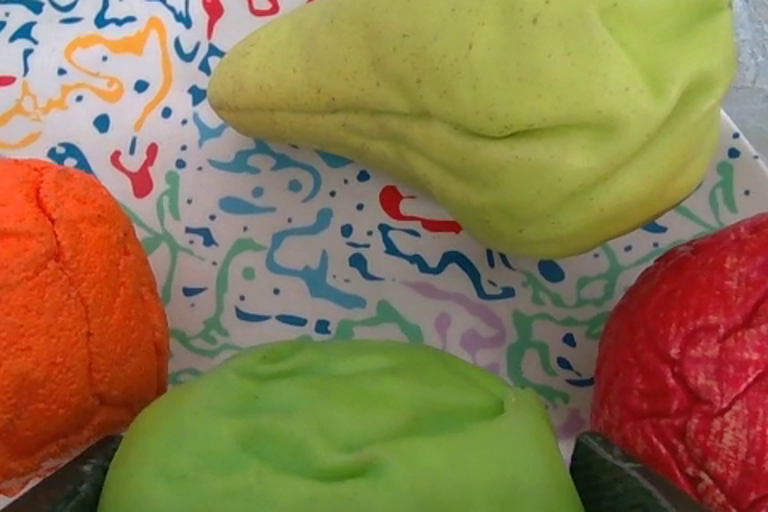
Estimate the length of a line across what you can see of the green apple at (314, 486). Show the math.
True span ≈ 6.0 cm
Edges: (104, 486), (575, 486)
Span in pixels = 575 − 104 = 471 px
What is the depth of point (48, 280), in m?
0.086
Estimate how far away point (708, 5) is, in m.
0.080
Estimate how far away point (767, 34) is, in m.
0.155
